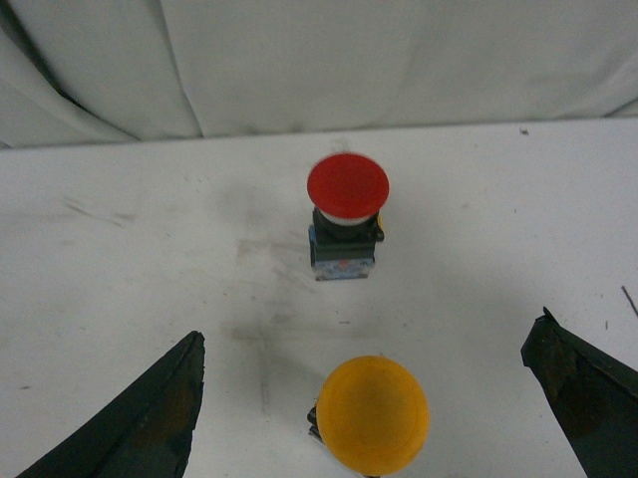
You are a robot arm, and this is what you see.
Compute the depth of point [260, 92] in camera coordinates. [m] 0.251 m.
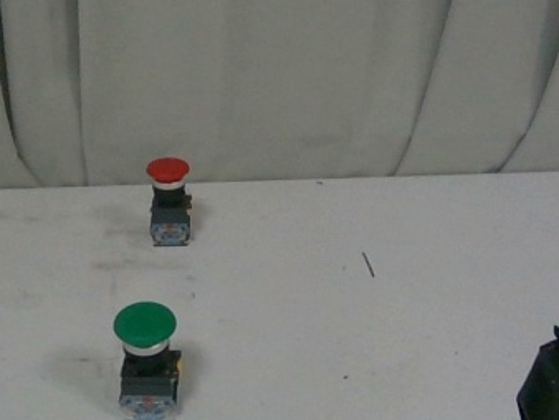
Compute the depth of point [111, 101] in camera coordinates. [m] 0.621 m.
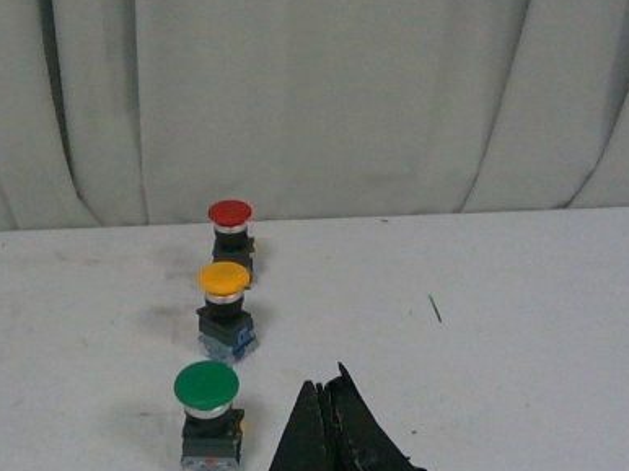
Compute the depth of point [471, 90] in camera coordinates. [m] 0.629 m.
